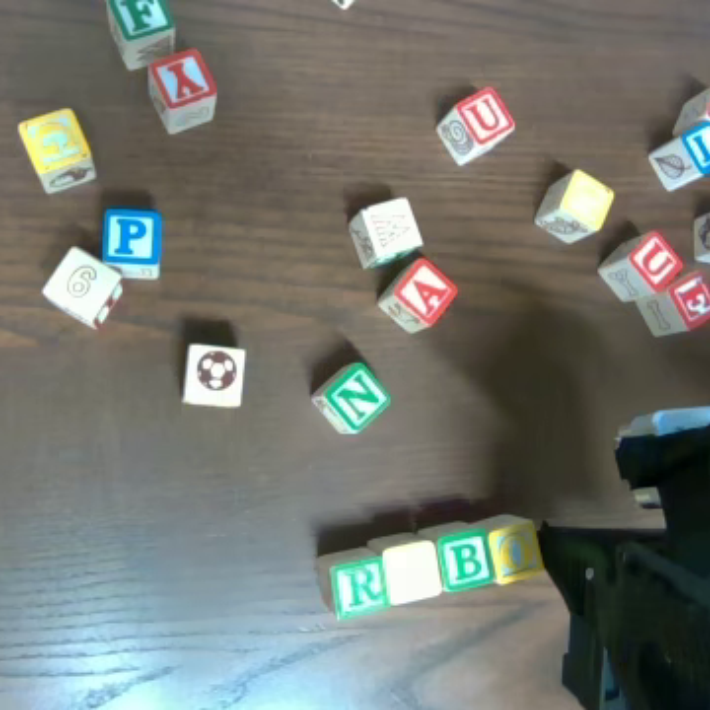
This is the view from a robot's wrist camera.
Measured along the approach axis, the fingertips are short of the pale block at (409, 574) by 18.7 centimetres.
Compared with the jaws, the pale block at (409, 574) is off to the right.
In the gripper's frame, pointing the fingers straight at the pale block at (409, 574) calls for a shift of 6.7 centimetres to the right and 18.5 centimetres down.
